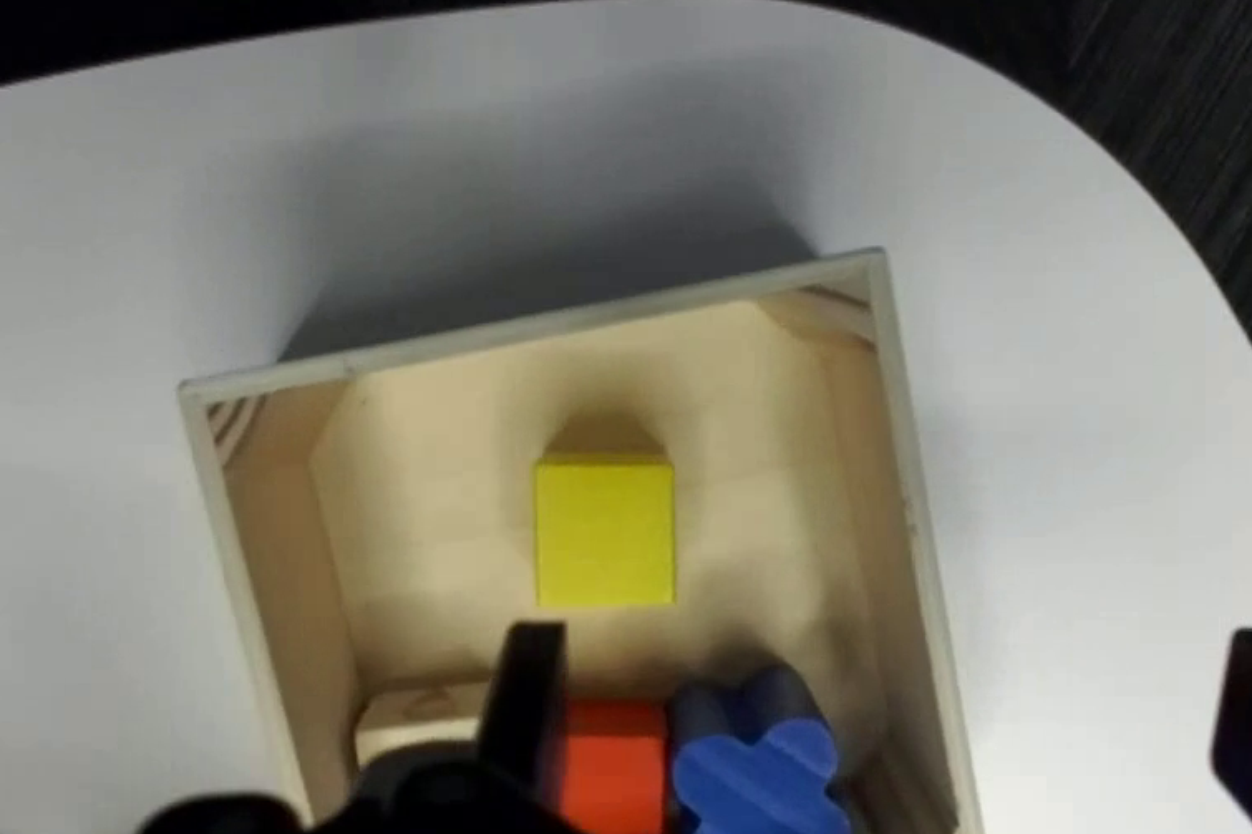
- Kindly provide the distance between the red block near column 616, row 773 and the yellow cube near column 604, row 534.
- Close to 0.053 meters.
- What does the yellow cube measure across?
- It measures about 0.030 meters.
